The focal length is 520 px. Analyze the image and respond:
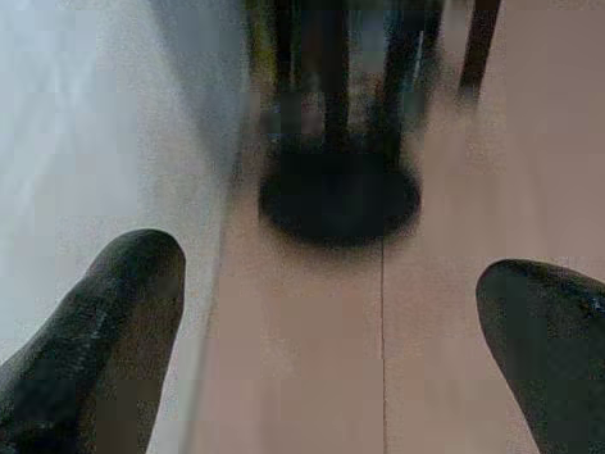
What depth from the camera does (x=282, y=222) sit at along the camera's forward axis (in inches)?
33.52

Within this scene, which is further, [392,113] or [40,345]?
[392,113]

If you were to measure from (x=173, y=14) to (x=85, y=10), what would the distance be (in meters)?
0.211

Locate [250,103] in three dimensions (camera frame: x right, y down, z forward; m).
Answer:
(-0.097, -0.231, 0.978)

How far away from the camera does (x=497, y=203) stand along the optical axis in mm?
849

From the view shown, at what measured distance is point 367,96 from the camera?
3.066 ft

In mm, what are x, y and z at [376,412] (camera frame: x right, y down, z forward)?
(103, 258, 721)

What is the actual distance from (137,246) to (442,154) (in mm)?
859

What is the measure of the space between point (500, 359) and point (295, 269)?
0.731 m

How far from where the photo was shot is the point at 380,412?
72.0 cm

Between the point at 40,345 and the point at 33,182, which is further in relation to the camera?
the point at 33,182

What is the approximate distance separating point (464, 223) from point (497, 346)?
2.539 ft

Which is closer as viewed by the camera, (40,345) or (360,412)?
(40,345)

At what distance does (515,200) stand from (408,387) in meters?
0.356

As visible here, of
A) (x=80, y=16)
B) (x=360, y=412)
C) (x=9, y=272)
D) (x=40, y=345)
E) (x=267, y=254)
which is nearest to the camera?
(x=40, y=345)

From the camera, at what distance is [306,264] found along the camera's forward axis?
32.54 inches

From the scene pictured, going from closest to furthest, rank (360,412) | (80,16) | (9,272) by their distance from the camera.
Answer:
1. (9,272)
2. (80,16)
3. (360,412)

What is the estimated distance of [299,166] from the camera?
893 mm

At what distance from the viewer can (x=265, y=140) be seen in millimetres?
932

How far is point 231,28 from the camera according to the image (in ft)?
2.923

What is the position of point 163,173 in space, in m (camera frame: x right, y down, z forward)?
(-0.160, -0.061, 0.604)

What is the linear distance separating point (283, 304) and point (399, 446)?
0.855ft

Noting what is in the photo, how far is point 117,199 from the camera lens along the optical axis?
0.489m
